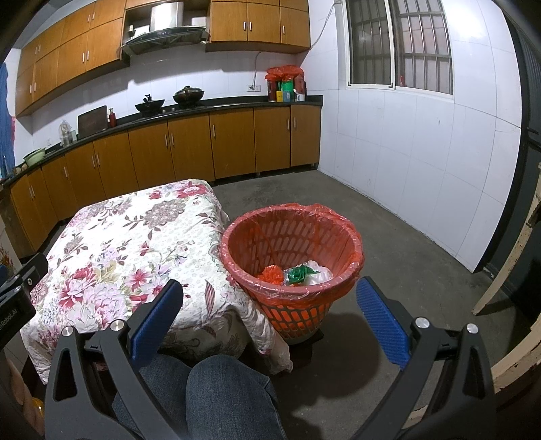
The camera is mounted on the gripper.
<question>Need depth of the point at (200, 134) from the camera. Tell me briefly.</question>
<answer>Maybe 1.71 m.</answer>
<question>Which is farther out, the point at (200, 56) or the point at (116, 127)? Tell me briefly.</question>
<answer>Farther: the point at (200, 56)</answer>
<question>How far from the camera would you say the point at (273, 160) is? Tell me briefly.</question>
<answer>Maybe 2.12 m.</answer>
